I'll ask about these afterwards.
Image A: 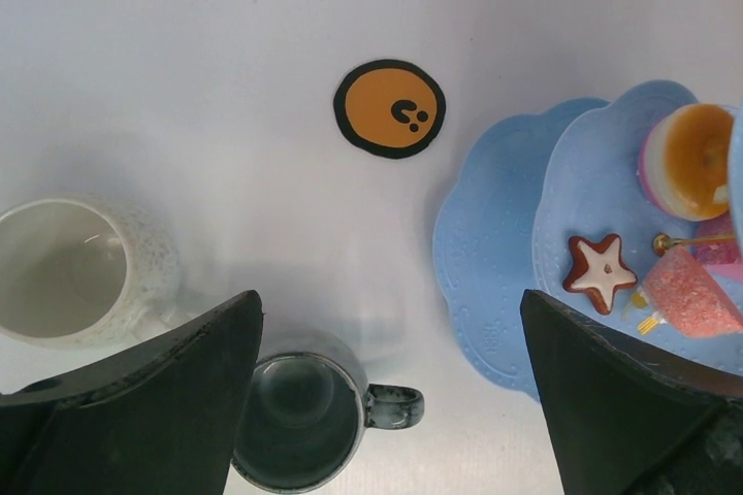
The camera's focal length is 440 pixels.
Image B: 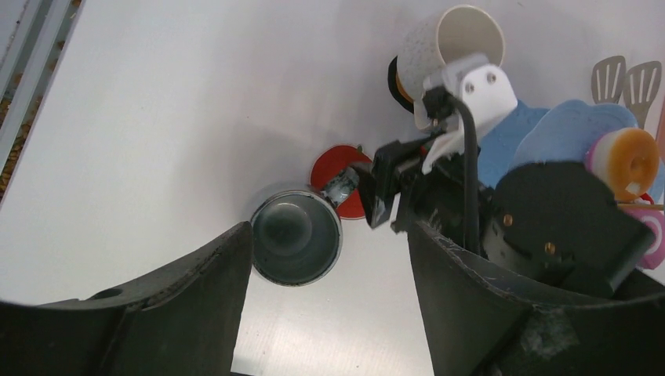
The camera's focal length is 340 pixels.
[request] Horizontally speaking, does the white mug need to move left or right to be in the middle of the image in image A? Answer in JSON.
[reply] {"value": "right"}
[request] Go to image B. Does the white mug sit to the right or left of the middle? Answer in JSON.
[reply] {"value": "right"}
